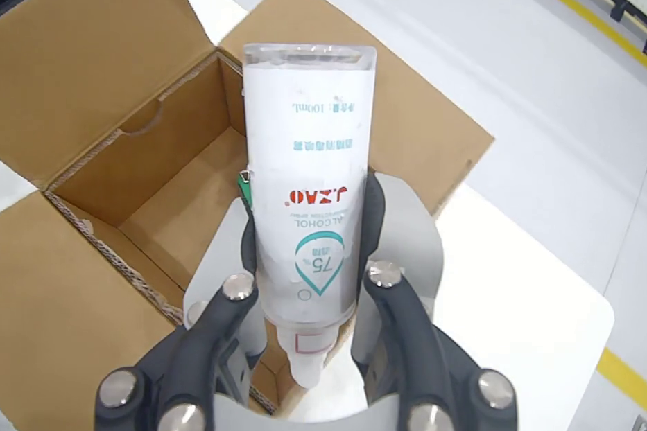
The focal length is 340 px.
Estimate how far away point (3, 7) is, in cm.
80.4
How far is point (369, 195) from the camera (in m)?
0.112
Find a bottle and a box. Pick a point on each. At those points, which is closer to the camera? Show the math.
Bottle: at (307, 168), depth ≈ 9.7 cm
Box: at (95, 152), depth ≈ 32.1 cm
Comparison: 9.7 < 32.1
Closer: bottle
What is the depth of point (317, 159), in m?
0.097
